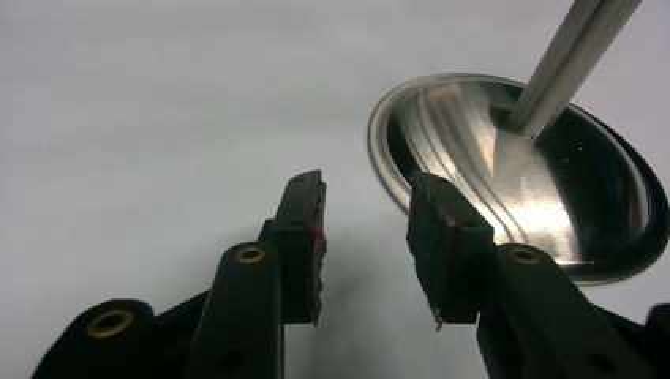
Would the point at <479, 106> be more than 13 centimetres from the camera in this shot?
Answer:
Yes.
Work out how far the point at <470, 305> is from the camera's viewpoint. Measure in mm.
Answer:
About 76 millimetres.
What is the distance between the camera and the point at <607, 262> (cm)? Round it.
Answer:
About 14 centimetres.
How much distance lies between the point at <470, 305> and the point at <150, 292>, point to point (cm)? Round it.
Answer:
About 10 centimetres.
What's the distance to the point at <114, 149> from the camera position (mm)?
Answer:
About 160 millimetres.
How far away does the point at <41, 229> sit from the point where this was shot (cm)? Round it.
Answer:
About 13 centimetres.
